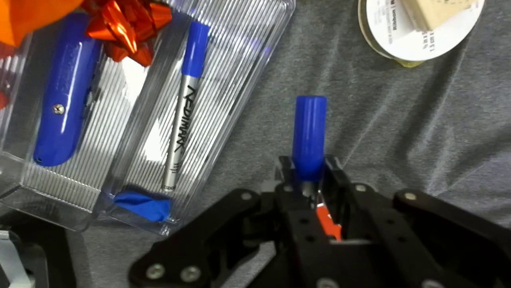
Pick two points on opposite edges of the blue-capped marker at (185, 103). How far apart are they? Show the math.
Physical span: about 16.5 cm
Edge pixels: (170, 191), (200, 23)
Span in the image = sqrt((200 - 170)^2 + (191 - 23)^2) = 171 px
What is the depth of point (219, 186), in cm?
31.1
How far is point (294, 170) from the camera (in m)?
0.149
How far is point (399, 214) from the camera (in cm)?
10.2
